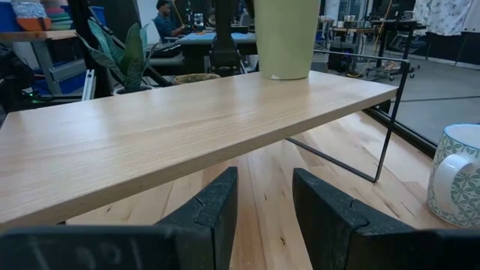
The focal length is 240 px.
Robot, how far forward along the gripper's pointing direction is the pale handle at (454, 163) from your fingertips (centimetres)? Leave out the unit.
=> 16
Is the fingertip distance to the white patterned mug shorter than 39 cm?
=> Yes.
Which way should I jog the tool to line it up with the pale handle, left or right?
=> right
